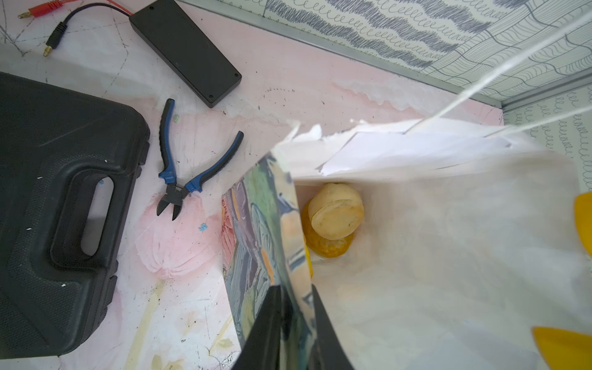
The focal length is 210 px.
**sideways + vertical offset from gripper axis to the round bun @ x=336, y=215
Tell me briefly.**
It's 58mm to the right and 72mm down.

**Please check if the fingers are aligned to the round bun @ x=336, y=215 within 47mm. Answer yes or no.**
no

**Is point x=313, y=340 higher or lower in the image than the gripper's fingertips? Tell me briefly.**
In the image, point x=313, y=340 appears lower than the gripper's fingertips.

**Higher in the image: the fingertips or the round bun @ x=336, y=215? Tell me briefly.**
The round bun @ x=336, y=215 is higher in the image.

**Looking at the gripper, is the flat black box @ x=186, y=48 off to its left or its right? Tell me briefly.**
It's left for the flat black box @ x=186, y=48.

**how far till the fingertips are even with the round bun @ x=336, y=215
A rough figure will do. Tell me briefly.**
Estimated 160mm.

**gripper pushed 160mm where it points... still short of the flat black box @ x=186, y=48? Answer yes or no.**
yes

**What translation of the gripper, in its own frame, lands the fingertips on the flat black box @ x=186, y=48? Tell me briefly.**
Move the gripper 149mm to the left, 112mm up and 280mm forward.

